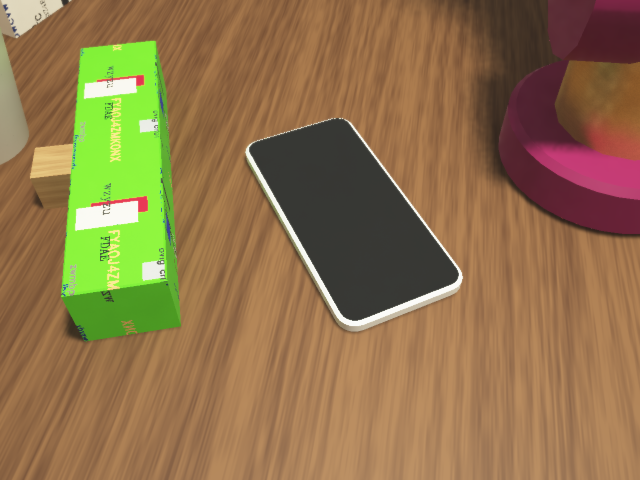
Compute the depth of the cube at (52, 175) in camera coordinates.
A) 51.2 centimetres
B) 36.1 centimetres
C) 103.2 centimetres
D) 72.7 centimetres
B
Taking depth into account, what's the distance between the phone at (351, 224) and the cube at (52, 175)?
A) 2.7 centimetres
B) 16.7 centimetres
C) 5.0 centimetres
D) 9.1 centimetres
B
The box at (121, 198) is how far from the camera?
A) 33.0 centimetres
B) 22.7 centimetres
A
